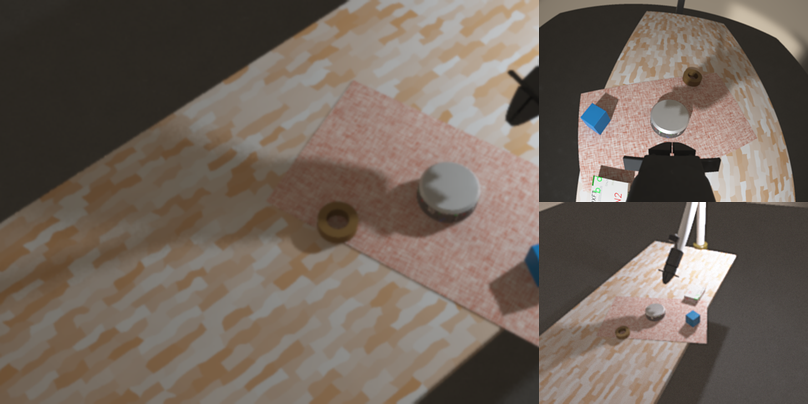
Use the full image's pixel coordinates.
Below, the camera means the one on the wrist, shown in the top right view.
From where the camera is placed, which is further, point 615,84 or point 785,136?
point 785,136

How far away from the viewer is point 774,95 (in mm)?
1720

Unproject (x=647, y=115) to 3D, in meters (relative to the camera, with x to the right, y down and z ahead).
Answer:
(-0.061, 0.035, 0.312)

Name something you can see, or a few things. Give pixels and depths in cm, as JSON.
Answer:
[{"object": "can", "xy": [669, 118], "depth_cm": 27.6}, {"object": "block", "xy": [595, 118], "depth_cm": 24.0}]

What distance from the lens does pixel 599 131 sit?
0.254 metres

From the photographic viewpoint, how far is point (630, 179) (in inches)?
8.72

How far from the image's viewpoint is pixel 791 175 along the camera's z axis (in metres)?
0.247

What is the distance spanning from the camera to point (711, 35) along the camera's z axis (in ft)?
2.105

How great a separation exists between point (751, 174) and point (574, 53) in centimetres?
241.7

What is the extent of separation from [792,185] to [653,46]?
26.88 inches

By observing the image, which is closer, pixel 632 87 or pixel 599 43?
pixel 632 87

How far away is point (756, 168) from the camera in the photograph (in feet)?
0.862

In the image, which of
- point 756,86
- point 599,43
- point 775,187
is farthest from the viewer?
point 599,43

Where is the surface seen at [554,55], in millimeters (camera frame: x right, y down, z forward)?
(-2067, -791, 1596)

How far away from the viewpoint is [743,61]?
0.540 m

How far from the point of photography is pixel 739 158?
0.904 ft

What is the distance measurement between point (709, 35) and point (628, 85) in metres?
0.518

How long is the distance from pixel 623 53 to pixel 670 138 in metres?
0.347
